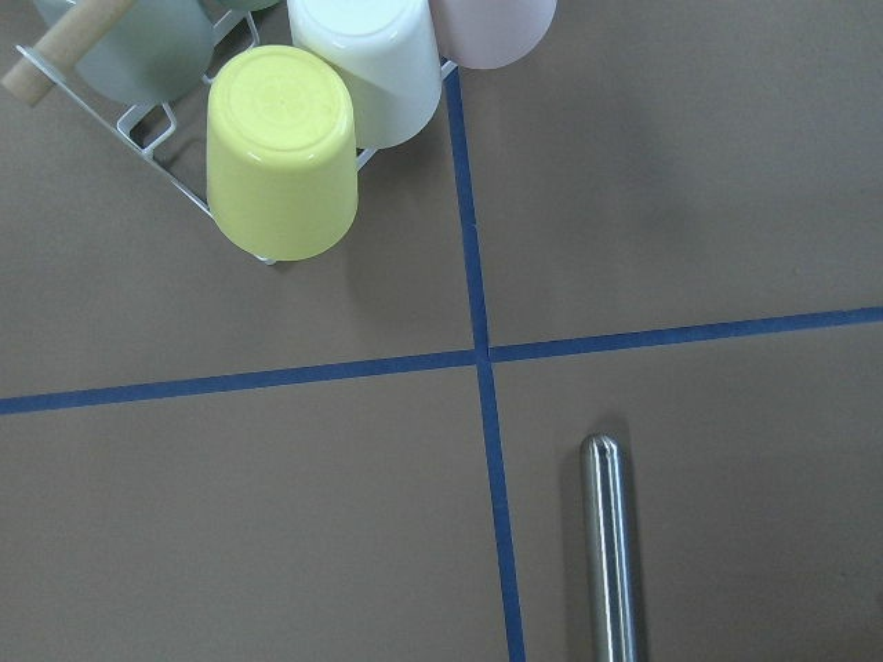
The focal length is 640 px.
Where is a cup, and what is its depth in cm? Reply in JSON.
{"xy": [280, 151], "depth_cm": 25.3}
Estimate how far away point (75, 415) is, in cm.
39.9
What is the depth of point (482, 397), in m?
0.402
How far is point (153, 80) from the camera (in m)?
0.325
